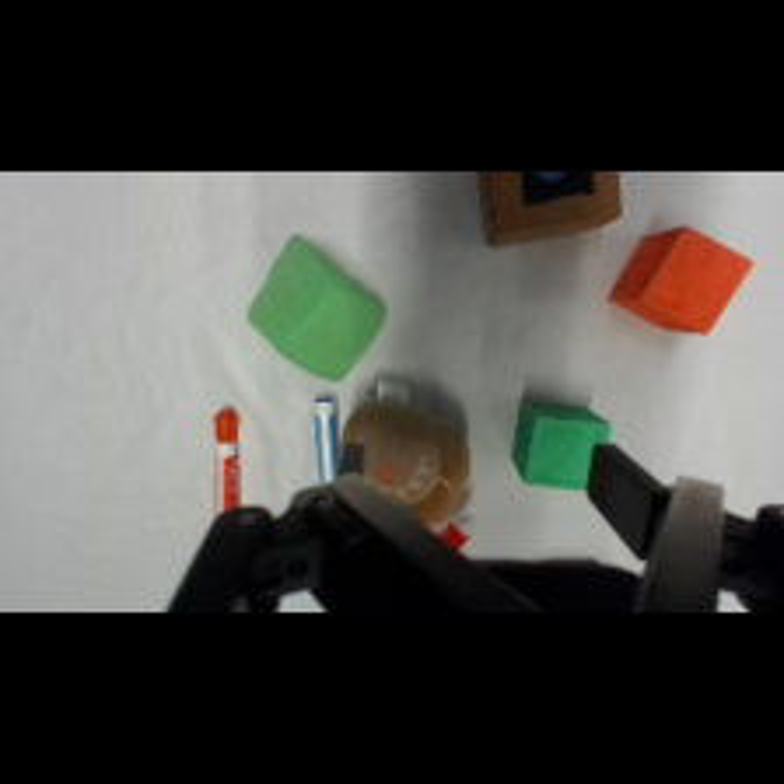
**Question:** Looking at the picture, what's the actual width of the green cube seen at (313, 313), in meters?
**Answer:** approx. 0.093 meters

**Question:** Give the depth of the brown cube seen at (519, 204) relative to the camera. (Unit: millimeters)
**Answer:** approx. 296 millimeters

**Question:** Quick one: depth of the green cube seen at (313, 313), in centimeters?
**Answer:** approx. 30.9 centimeters

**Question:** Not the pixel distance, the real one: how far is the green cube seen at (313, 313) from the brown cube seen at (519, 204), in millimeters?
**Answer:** approx. 165 millimeters

